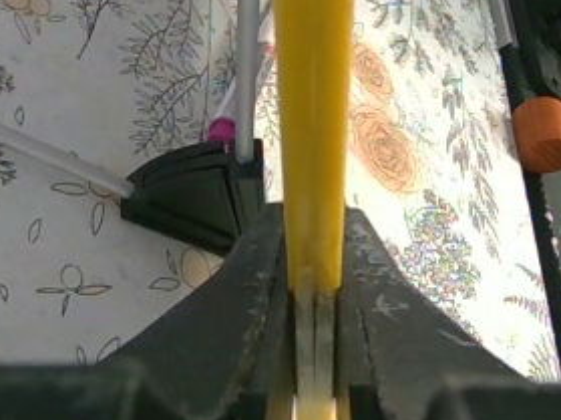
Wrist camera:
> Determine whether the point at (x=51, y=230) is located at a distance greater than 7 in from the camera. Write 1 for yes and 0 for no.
1
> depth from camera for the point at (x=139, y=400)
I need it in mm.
38
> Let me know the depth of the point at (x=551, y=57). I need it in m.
0.514
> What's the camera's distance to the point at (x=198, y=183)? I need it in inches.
9.7
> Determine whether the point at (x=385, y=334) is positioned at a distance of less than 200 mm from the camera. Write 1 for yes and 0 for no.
1
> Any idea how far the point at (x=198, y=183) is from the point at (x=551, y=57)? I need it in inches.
13.3
